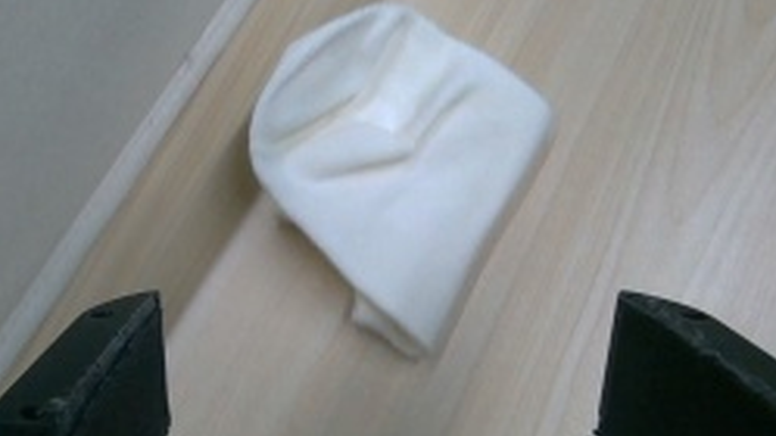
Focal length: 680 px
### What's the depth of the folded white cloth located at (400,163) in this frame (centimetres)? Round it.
20 cm

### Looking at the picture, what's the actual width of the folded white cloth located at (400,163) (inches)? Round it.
3 in

